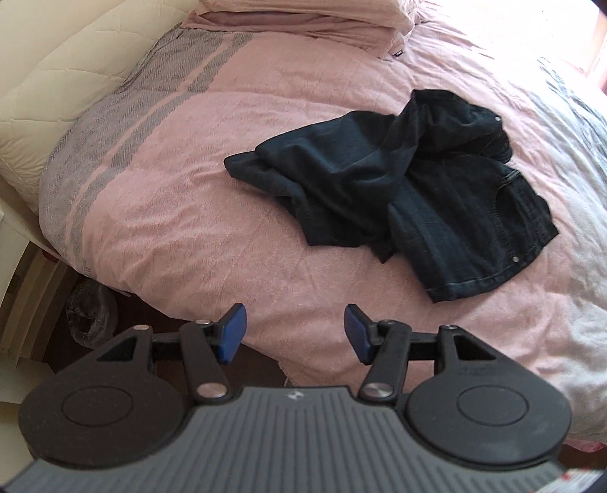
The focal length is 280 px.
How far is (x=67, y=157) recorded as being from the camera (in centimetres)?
54.2

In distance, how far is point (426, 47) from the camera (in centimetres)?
67.3

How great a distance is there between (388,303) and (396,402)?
299 millimetres

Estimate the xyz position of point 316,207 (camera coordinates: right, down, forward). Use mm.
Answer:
(25, -47, 384)

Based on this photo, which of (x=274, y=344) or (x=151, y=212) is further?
(x=151, y=212)

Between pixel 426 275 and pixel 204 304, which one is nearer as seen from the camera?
pixel 426 275

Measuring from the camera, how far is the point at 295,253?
0.38 meters

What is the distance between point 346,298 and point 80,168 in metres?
0.66

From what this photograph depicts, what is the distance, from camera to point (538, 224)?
357mm

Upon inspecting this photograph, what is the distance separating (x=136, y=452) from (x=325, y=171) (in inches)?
14.44

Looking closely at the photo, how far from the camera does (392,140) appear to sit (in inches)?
15.38

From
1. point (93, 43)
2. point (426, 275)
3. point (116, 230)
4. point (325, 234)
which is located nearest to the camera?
point (426, 275)

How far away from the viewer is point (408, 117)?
38.0 cm

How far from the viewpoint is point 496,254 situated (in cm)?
35.7

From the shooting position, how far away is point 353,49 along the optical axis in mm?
649

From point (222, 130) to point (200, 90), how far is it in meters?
0.21

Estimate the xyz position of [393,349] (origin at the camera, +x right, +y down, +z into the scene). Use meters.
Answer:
(0.030, 0.033, 0.080)

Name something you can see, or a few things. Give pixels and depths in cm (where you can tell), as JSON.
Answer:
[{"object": "cream padded headboard", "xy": [68, 76]}, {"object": "bag", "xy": [88, 314], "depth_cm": 86.4}, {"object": "pink quilt", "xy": [189, 212], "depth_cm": 43.3}]
